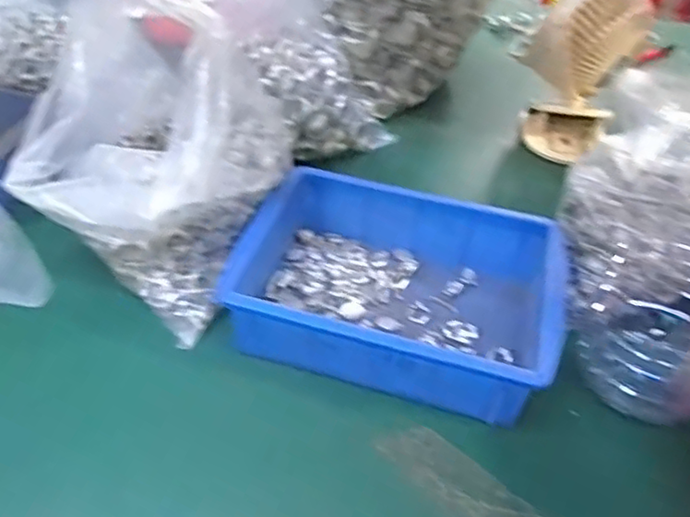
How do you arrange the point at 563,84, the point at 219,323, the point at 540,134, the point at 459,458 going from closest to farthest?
the point at 459,458
the point at 219,323
the point at 563,84
the point at 540,134

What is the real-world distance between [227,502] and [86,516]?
98mm

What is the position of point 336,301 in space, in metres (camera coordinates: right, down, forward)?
(-0.008, 0.037, 0.533)

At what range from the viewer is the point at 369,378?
0.464 meters

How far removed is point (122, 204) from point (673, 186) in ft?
1.471

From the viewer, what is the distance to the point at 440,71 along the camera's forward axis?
767mm

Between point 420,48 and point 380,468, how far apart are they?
50.9 centimetres

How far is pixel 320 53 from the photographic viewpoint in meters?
0.713

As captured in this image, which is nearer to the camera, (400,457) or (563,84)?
(400,457)

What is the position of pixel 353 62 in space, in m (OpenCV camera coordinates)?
(0.010, -0.236, 0.750)

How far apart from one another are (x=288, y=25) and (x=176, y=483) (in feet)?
1.663

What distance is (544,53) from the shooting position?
0.674 m

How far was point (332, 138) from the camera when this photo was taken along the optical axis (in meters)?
0.678

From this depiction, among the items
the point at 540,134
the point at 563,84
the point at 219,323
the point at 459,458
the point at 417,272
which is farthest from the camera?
the point at 540,134

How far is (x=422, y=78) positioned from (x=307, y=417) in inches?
17.98

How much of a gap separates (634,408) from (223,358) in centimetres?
31.3

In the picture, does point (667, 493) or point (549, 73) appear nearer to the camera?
point (667, 493)

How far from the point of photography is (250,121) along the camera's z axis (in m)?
0.585

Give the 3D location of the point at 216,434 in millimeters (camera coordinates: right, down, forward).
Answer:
(-99, 135, 477)

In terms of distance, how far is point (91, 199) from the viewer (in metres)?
0.450

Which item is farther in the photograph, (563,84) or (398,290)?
(563,84)

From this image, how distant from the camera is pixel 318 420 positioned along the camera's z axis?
480mm

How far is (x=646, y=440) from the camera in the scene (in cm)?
46.0
